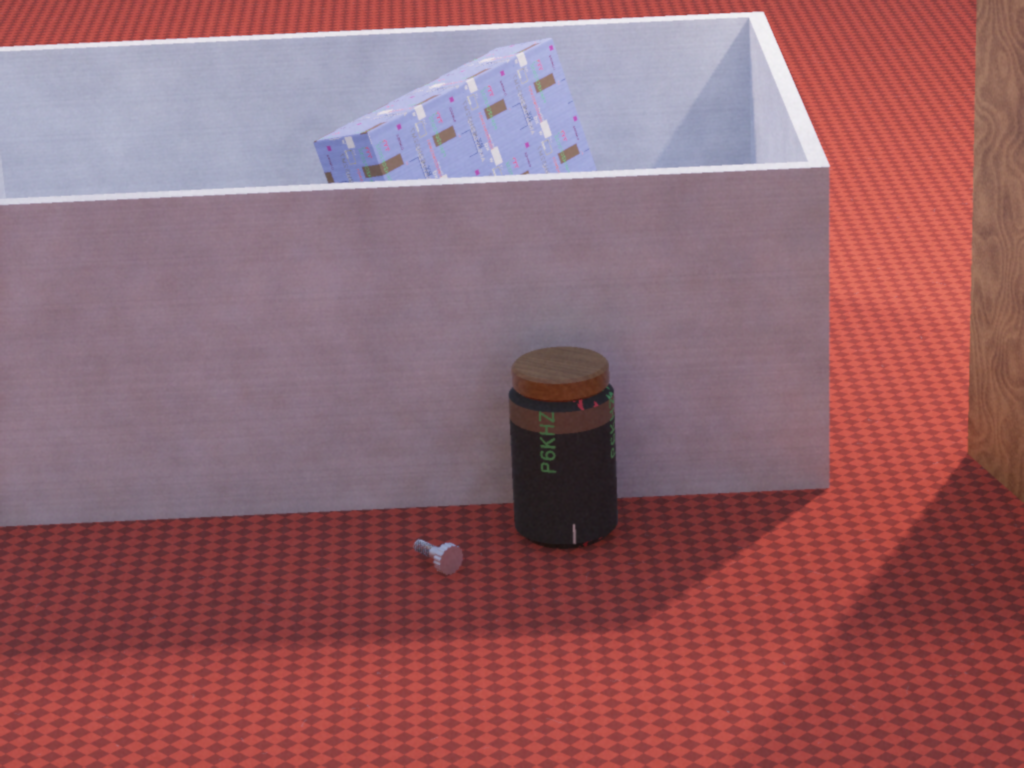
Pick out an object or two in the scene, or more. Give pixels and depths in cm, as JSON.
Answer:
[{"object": "bolt", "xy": [441, 555], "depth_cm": 168.5}]

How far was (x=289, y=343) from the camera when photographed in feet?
5.74

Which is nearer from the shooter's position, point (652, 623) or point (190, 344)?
point (652, 623)

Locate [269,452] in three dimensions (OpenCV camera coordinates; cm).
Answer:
(-15.7, 4.4, 177.6)

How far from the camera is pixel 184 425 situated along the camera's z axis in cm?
176.8

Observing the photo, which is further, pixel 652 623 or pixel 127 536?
pixel 127 536

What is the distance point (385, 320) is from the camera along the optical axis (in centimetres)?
174.4

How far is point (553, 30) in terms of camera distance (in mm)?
2074

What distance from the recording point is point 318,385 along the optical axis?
1760mm

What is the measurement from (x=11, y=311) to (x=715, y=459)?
0.46 meters

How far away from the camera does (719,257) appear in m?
1.73

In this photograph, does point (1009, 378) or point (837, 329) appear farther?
point (837, 329)

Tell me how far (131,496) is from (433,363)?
0.22 m

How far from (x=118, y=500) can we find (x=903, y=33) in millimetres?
1348

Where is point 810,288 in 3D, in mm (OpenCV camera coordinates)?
(190, -61, 1742)

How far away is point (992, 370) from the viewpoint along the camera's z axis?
5.830 ft

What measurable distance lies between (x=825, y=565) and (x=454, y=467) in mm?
257

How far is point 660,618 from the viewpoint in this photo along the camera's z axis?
5.337 feet
